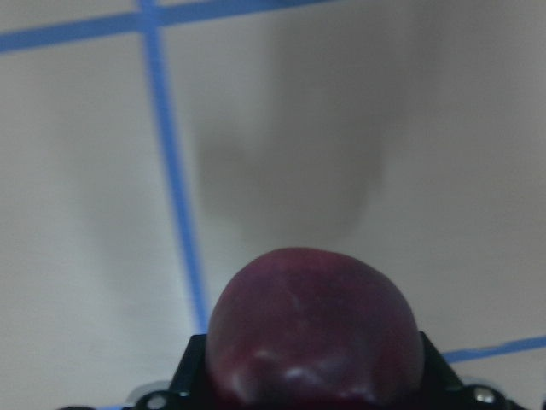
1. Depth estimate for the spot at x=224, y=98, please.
The range from the camera to the spot at x=224, y=98 is 21.6 centimetres.
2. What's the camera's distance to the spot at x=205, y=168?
The photo places the spot at x=205, y=168 at a depth of 22.7 centimetres.
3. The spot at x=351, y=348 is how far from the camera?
The distance from the camera to the spot at x=351, y=348 comes out to 12.3 centimetres.
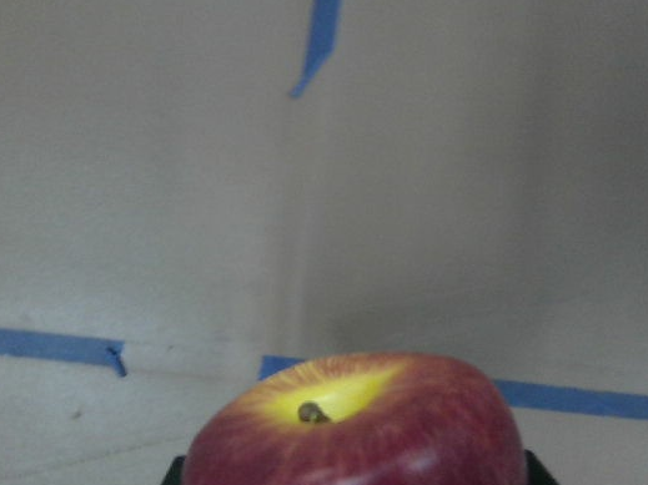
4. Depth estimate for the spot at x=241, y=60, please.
The range from the camera to the spot at x=241, y=60 is 21.6 centimetres.
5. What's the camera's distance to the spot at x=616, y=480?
The photo places the spot at x=616, y=480 at a depth of 23.5 centimetres.
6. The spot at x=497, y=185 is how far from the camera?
The distance from the camera to the spot at x=497, y=185 comes out to 22.5 centimetres.
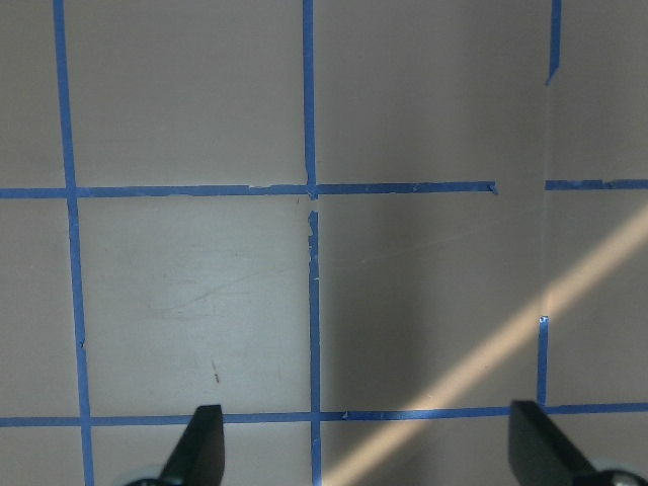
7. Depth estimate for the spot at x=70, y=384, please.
The range from the camera to the spot at x=70, y=384 is 48.7 centimetres.
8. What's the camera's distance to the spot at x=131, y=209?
The photo places the spot at x=131, y=209 at a depth of 47.0 centimetres.
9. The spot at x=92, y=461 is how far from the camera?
The distance from the camera to the spot at x=92, y=461 comes out to 49.6 centimetres.
